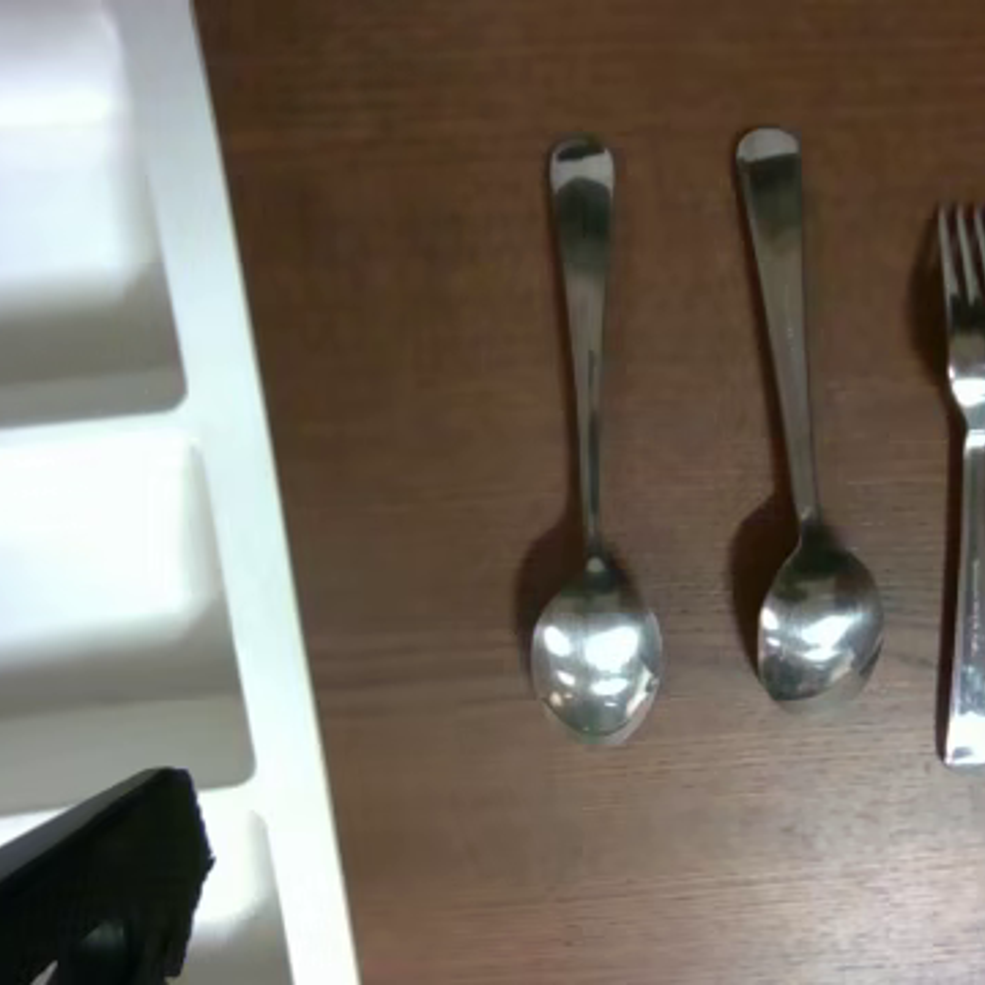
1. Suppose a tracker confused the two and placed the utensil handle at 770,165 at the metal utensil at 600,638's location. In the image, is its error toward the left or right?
left
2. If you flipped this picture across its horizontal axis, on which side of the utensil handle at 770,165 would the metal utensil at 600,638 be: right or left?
left
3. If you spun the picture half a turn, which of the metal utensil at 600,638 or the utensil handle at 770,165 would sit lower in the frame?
the utensil handle
